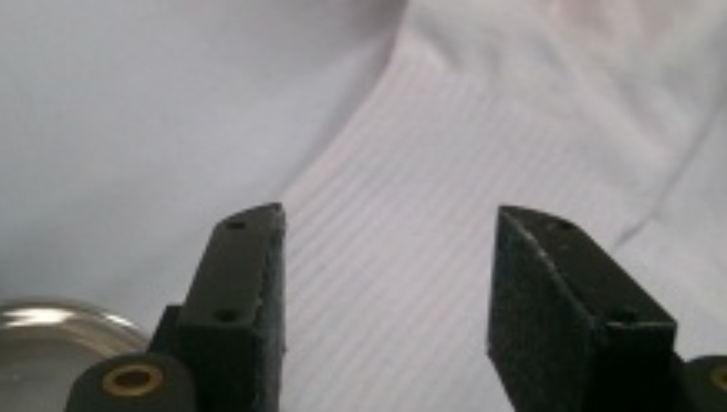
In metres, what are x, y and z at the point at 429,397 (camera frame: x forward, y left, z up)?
(0.156, -0.014, -0.042)

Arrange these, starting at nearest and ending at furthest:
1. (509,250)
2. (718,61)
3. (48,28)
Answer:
(509,250), (48,28), (718,61)

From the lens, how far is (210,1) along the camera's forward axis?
184 mm

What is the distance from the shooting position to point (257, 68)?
17.9cm

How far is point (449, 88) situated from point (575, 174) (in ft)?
0.133

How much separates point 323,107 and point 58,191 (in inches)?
2.62

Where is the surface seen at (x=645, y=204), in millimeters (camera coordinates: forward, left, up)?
(199, -75, 0)

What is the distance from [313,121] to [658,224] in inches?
3.83

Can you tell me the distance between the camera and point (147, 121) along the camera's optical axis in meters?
0.163

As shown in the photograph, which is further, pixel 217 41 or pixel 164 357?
pixel 217 41

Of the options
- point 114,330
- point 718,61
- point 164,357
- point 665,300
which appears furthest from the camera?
point 718,61

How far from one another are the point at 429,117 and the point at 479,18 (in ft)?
0.105

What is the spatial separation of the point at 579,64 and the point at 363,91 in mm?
61

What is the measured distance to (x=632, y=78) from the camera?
0.205m

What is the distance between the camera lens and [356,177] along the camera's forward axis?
0.175 metres

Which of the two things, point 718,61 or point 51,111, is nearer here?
point 51,111

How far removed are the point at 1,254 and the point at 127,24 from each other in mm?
64

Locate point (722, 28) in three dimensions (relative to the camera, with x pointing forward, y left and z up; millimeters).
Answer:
(208, -98, 49)

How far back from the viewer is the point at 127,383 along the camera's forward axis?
0.071 metres

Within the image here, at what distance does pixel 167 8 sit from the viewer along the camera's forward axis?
17.8cm

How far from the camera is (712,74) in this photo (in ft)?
0.684

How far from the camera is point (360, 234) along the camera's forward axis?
0.552 ft

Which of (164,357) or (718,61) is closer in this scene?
(164,357)
